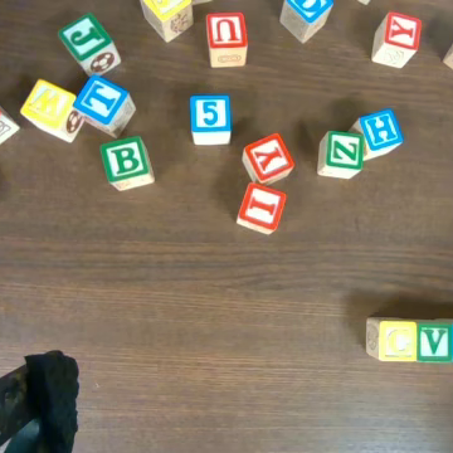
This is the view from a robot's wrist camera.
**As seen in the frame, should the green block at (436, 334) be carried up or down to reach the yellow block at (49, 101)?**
up

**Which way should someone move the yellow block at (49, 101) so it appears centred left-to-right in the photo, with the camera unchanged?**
right

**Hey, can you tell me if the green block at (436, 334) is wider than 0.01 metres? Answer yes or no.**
Yes

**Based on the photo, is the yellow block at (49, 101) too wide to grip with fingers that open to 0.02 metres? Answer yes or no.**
Yes

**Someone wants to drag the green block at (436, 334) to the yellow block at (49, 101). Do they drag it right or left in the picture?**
left

